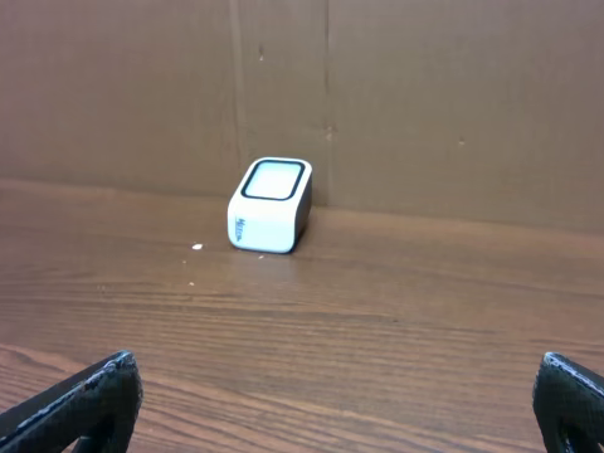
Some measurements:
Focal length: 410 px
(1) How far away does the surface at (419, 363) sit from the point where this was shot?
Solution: About 343mm
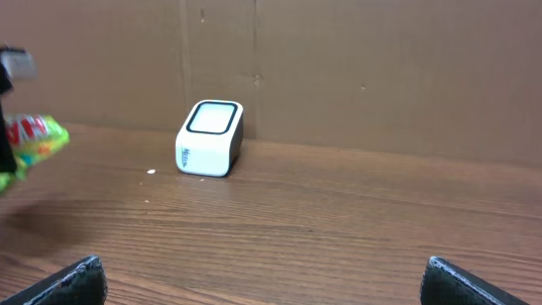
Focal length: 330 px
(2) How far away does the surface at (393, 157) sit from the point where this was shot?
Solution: About 595mm
